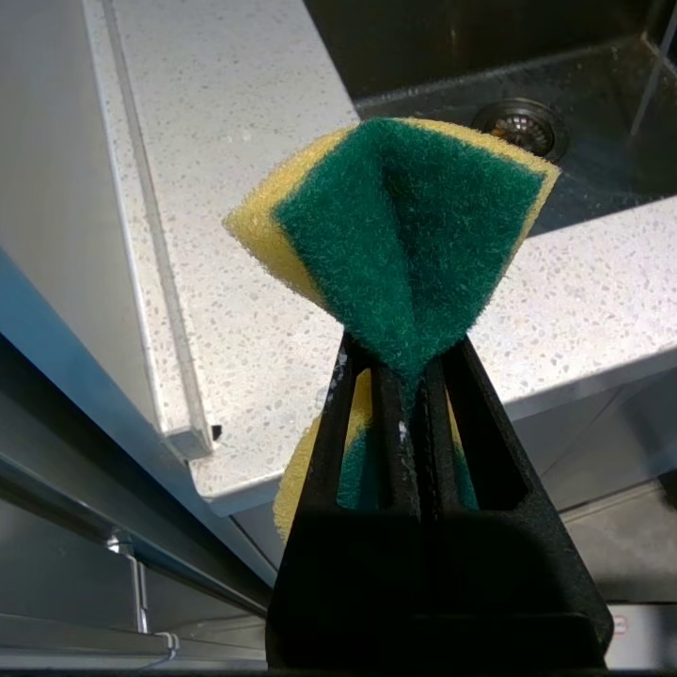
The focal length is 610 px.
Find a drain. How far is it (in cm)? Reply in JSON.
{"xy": [521, 120], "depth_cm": 76.0}
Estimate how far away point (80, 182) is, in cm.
27.5
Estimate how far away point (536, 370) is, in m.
0.346
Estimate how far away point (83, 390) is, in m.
0.228
